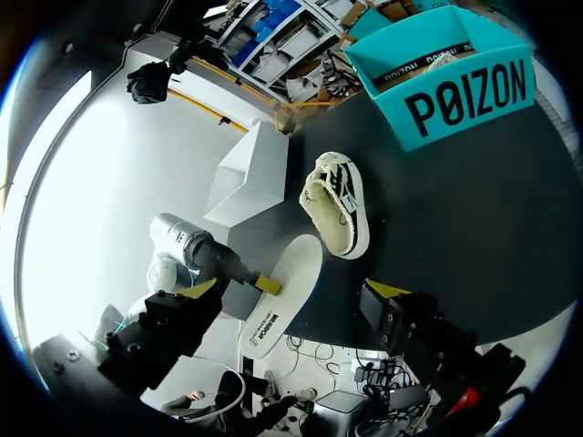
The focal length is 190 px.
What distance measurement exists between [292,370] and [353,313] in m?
1.345

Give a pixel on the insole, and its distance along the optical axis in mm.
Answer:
(285,295), 295 mm

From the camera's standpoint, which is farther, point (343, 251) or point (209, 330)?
point (209, 330)

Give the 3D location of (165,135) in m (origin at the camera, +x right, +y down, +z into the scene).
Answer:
(-1.250, -0.803, 1.460)

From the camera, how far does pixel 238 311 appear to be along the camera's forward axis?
60.1 centimetres

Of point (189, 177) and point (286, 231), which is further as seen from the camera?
point (189, 177)

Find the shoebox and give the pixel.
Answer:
[455,96]

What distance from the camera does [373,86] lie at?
1.214 feet

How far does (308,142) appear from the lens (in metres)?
0.611

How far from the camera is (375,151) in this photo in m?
0.393

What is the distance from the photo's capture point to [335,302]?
1.152 feet

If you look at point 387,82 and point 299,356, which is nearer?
point 387,82

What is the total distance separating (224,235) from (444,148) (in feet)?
5.795

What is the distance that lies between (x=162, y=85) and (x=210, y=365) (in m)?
2.385

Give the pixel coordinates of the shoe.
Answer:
[339, 205]

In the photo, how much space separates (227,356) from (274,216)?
1660mm

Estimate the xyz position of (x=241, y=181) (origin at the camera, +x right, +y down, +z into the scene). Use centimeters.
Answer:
(-25.1, -17.4, 92.0)

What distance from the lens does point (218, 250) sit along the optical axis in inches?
13.52

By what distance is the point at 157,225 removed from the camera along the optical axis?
0.405 meters

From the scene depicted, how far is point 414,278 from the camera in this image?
10.06 inches
